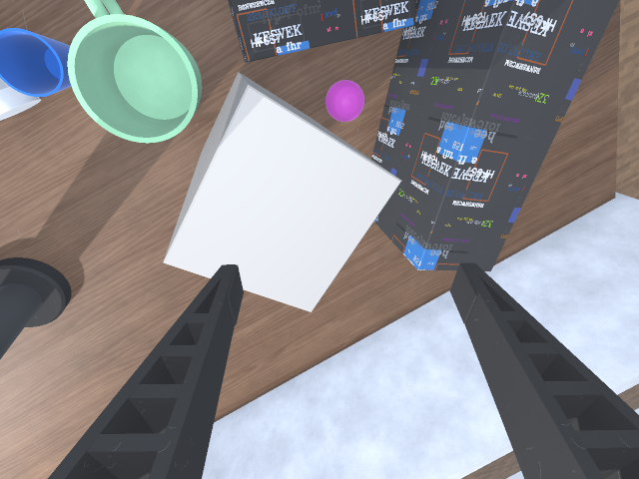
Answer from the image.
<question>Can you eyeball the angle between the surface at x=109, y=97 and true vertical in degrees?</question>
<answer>Roughly 2 degrees</answer>
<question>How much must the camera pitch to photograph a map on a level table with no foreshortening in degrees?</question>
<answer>Roughly 31 degrees</answer>
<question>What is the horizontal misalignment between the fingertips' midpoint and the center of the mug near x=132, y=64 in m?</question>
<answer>Roughly 0.117 m</answer>
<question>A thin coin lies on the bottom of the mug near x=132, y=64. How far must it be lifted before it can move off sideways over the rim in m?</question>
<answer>Roughly 0.082 m</answer>
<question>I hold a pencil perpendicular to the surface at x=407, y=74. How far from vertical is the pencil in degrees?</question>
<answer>Roughly 90 degrees</answer>
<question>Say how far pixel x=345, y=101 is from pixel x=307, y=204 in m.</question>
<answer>Roughly 0.220 m</answer>
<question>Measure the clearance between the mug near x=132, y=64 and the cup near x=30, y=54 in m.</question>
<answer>Roughly 0.011 m</answer>
